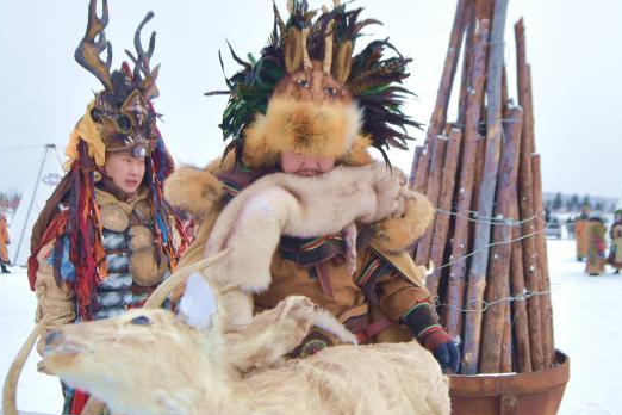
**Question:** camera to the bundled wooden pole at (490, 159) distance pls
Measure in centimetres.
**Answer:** Approx. 249.8 cm

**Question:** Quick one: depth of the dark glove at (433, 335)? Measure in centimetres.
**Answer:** Approx. 171.7 cm

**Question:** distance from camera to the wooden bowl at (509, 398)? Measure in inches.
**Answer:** Approx. 91.2 in

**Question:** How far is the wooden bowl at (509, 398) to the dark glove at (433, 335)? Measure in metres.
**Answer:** Approx. 0.727 m

